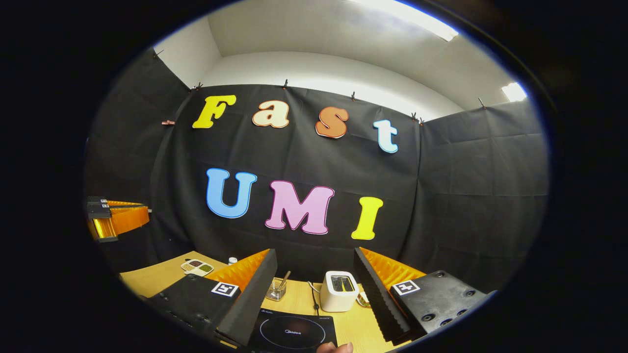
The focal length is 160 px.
Please estimate how far the white toaster at (340, 290) lies from the stick at (286, 276).
[1] 26 cm
[2] 39 cm
[3] 59 cm
Answer: 1
How far is pixel (279, 297) from me, looking through this camera?
[1] 100 cm
[2] 49 cm
Answer: 2
Tell me the distance from the viewpoint to the stick at (286, 276).
[1] 59 cm
[2] 152 cm
[3] 95 cm
[4] 243 cm
Answer: 1
depth of pixel (232, 105) relative to the white toaster at (340, 290), how much more
[1] 71 cm
[2] 25 cm
[3] 43 cm
[4] 120 cm
Answer: 3
So is pixel (318, 113) further from the camera than 50 cm, would you say?
[1] Yes
[2] No
Answer: 1
Please estimate how far pixel (279, 297) lies from pixel (352, 121).
[1] 130 cm
[2] 248 cm
Answer: 1
which is deeper pixel (354, 64) or pixel (328, 197)
[1] pixel (328, 197)
[2] pixel (354, 64)
Answer: 2
